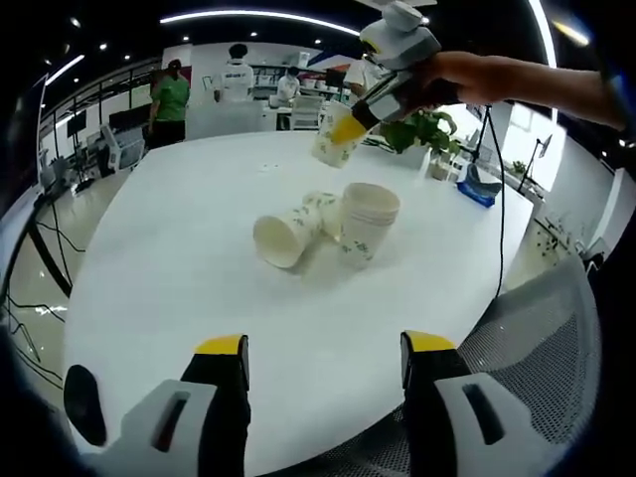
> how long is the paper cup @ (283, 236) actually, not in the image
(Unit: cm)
~9.2cm.
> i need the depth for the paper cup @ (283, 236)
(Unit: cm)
~25.9cm.
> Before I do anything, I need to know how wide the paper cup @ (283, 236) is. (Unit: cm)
~6.3cm.
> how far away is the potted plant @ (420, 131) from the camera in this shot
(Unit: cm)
~67.2cm.
